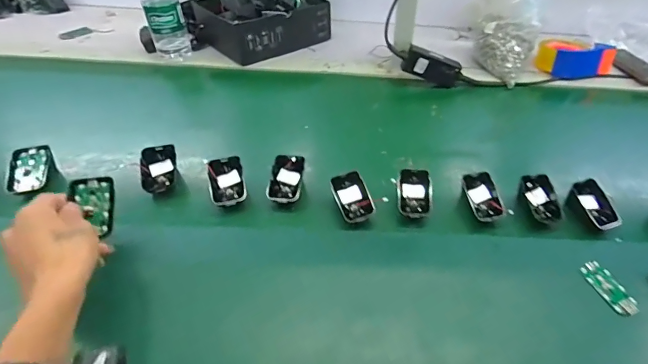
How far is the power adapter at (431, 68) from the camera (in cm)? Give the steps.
Edge pixels: (405, 58), (458, 80)
Real size ≈ 11.7 cm
Size in the image = √((458 − 405)² + (80 − 58)²) = 57 px
Focal length ≈ 390 px
Depth = focal length × real size ÷ size in the image = 390 × 11.7 ÷ 57 = 80.1 cm
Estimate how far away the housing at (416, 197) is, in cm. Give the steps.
Edge pixels: (414, 169), (414, 219)
Real size ≈ 6.8 cm
Size in the image = 219 − 169 = 50 px
Depth = focal length × real size ÷ size in the image = 390 × 6.8 ÷ 50 = 53.0 cm
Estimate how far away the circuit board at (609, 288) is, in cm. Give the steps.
Edge pixels: (585, 262), (633, 314)
Real size ≈ 8.5 cm
Size in the image = √((633 − 585)² + (314 − 262)²) = 71 px
Depth = focal length × real size ÷ size in the image = 390 × 8.5 ÷ 71 = 46.7 cm
